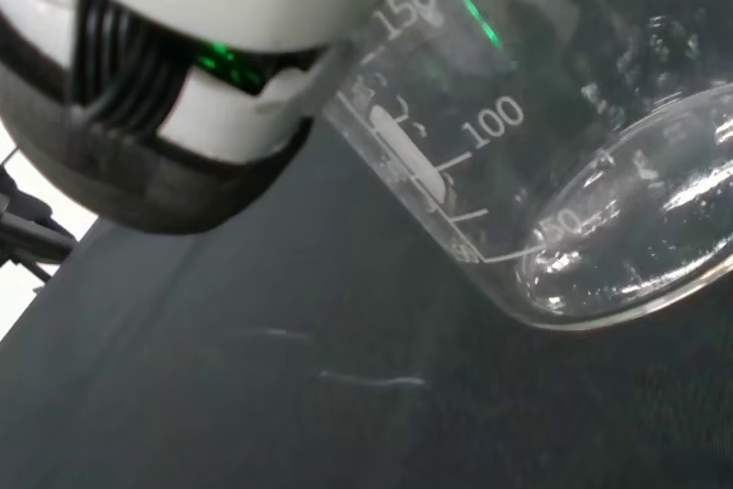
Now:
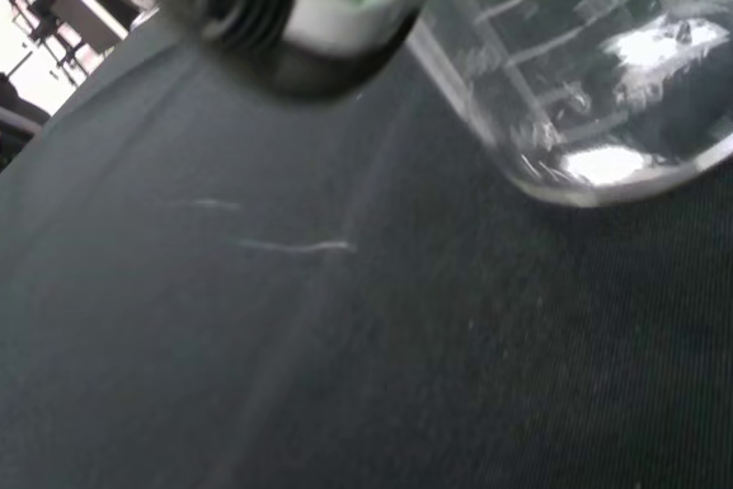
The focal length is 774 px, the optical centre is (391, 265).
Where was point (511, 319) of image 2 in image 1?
[579, 454]
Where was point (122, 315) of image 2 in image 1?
[213, 441]
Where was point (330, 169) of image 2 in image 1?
[393, 309]
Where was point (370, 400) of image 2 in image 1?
out of view
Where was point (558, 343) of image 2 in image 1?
[621, 476]
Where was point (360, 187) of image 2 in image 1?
[424, 327]
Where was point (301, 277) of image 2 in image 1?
[384, 410]
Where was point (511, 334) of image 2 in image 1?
[581, 467]
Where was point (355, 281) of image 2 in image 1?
[435, 415]
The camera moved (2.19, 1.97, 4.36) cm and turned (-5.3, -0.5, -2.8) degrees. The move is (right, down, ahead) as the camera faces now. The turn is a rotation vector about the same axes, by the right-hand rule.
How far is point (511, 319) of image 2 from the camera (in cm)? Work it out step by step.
Same point in image 1: (579, 454)
Lens distortion: small
Corrected for the turn = (579, 454) rotated by (5.3, 0.5, 2.8) degrees = (575, 389)
Disparity in y = 389 - 319 = 70 px
Pixels from centre = 389 - 265 = 124 px
Depth = (focal length · move down - pixels from centre · move ahead) / disparity = (774 · 1.97 - 124 · 4.36) / 70 = (1524.78 - 540.64) / 70 = 984.14 / 70 = 14.1 cm
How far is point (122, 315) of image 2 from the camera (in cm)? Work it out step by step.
Same point in image 1: (213, 441)
Lens distortion: small
Corrected for the turn = (213, 441) rotated by (5.3, 0.5, 2.8) degrees = (216, 358)
Disparity in x = 216 - 122 = 94 px
Pixels from centre = 216 - 391 = -175 px
Depth = (focal length · move right - pixels from centre · move ahead) / disparity = (774 · 2.19 - (-175) · 4.36) / 94 = (1695.06 - (-763)) / 94 = 2458.06 / 94 = 26.1 cm
